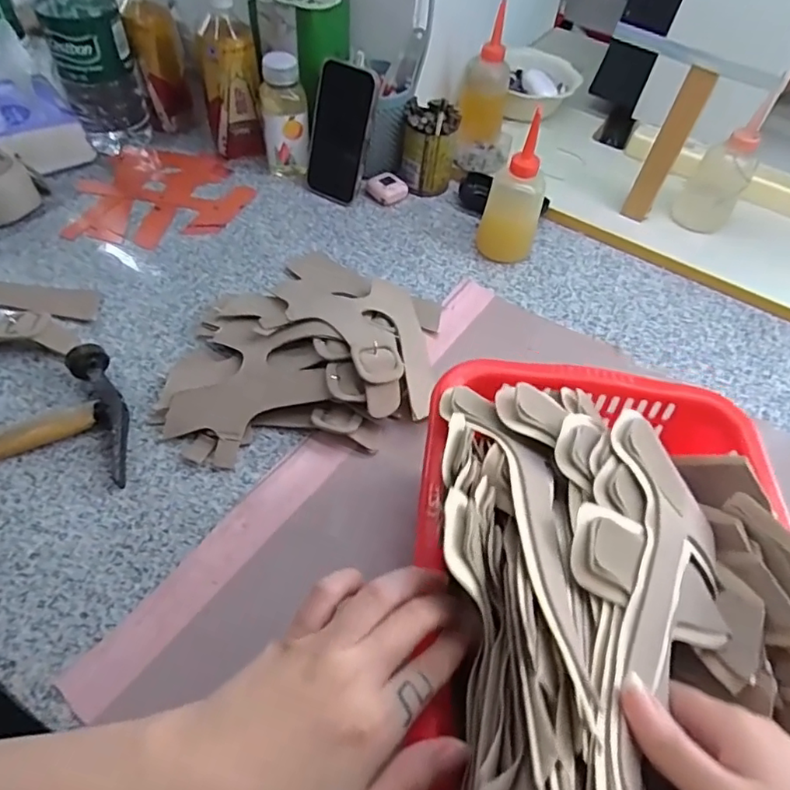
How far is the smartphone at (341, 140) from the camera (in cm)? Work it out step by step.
Edges: (351, 65), (327, 199)
Physical size across the view ≈ 16.2 cm
Size in the image = √((351 - 327)² + (199 - 65)²) = 136 px
Focal length ≈ 550 px
Distance from the camera = focal length × physical size / size in the image = 550 × 16.2 / 136 = 65.5 cm
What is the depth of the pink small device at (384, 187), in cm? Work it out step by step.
Edges: (365, 189), (408, 189)
Physical size across the view ≈ 5.5 cm
Size in the image = 408 - 365 = 43 px
Distance from the camera = focal length × physical size / size in the image = 550 × 5.5 / 43 = 70.3 cm
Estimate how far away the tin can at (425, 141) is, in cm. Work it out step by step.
Edges: (433, 99), (424, 197)
Physical size across the view ≈ 12.2 cm
Size in the image = √((433 - 424)² + (197 - 99)²) = 98 px
Distance from the camera = focal length × physical size / size in the image = 550 × 12.2 / 98 = 68.5 cm
